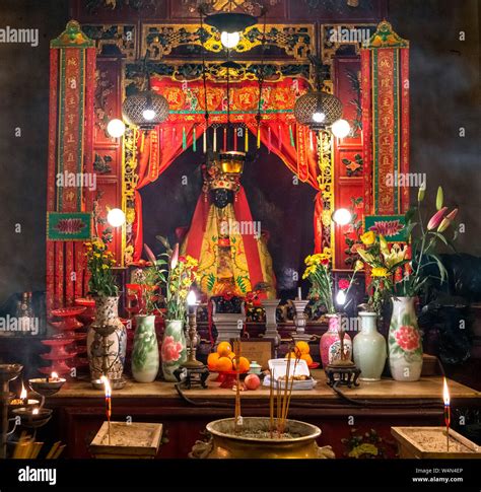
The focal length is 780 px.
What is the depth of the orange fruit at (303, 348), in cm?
447.7
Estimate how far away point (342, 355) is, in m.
3.938
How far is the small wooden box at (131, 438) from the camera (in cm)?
246.3
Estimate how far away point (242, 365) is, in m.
4.039
